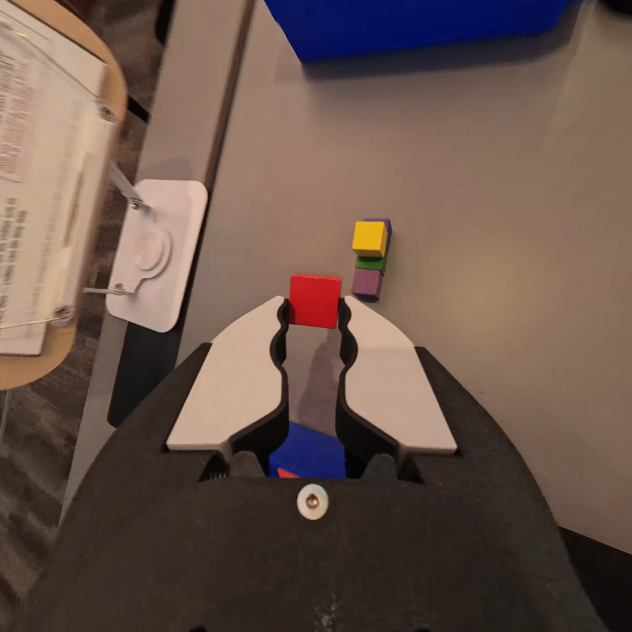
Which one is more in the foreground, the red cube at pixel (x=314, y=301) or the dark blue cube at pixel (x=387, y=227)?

The red cube.

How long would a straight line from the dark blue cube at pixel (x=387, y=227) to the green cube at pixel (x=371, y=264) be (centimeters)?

Approx. 3.8 centimetres.

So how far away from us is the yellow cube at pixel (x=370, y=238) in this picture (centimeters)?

Approx. 23.4 centimetres.

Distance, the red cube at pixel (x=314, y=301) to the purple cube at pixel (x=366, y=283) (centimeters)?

Approx. 13.4 centimetres.

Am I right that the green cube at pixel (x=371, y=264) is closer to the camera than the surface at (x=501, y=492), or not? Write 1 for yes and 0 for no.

0

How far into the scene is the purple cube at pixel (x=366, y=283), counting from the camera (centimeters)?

Approx. 25.7 centimetres.

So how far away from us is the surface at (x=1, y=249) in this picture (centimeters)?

Approx. 22.1 centimetres.

